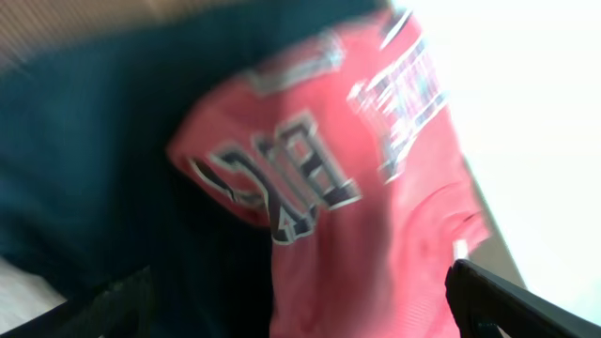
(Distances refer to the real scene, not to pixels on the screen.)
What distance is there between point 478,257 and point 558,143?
210 mm

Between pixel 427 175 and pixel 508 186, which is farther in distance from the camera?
pixel 508 186

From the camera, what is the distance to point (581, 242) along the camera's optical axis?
0.49 m

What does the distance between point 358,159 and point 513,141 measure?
1.473ft

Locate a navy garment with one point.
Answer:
[84,161]

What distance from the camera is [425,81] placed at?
7.48 inches

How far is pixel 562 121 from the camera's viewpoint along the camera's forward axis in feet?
1.36

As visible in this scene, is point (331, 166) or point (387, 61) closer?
point (331, 166)

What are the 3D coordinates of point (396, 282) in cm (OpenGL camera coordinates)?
(4.2, -5.0, -13.6)

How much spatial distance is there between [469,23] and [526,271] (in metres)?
0.48

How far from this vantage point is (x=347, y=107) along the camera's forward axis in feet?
0.46

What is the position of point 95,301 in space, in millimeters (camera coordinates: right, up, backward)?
(-47, -30, -68)

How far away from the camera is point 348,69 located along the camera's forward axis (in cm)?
14.6

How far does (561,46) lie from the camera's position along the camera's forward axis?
372mm

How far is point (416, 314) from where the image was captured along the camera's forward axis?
0.15 meters

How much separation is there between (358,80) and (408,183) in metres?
0.06

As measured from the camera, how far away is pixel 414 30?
7.43 inches

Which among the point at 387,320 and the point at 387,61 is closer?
the point at 387,320

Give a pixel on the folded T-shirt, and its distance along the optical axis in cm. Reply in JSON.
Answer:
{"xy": [357, 188], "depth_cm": 13.4}
